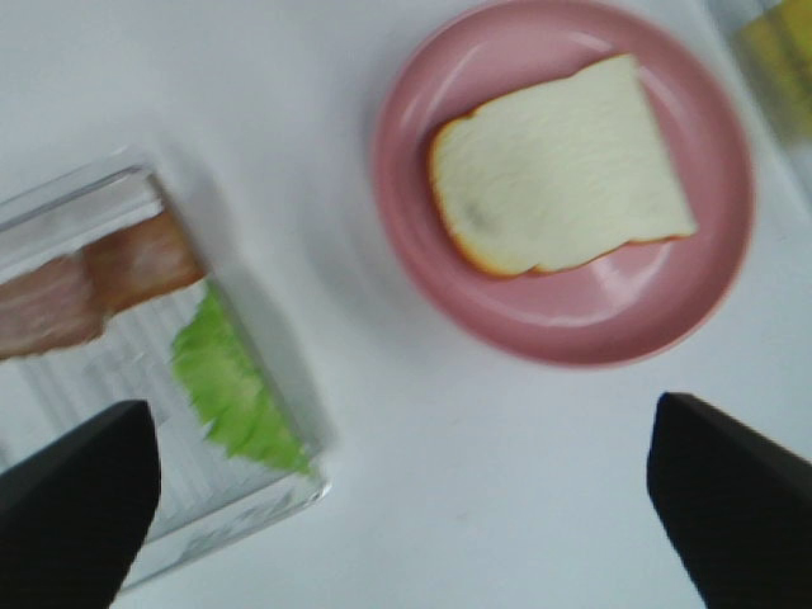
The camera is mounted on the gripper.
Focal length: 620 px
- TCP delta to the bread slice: right 8.2 cm, up 0.4 cm, forward 22.4 cm
